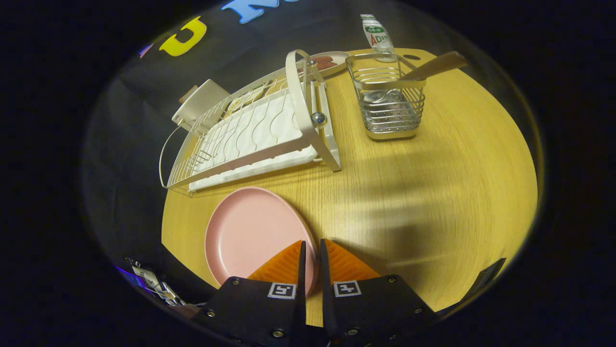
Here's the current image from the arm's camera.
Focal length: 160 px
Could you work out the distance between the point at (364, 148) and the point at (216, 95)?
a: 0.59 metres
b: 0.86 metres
a: 0.59 metres
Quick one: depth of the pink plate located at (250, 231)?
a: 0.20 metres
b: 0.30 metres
a: 0.20 metres
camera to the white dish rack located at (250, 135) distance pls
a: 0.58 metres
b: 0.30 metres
b: 0.30 metres
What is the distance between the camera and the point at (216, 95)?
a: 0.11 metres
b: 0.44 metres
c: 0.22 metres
b: 0.44 metres
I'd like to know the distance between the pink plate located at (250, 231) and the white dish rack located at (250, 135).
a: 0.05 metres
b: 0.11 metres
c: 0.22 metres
c: 0.22 metres
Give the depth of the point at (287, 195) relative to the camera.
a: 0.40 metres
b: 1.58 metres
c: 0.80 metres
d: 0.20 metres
d: 0.20 metres
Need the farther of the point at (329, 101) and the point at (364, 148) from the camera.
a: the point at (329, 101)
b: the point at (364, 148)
a: the point at (329, 101)
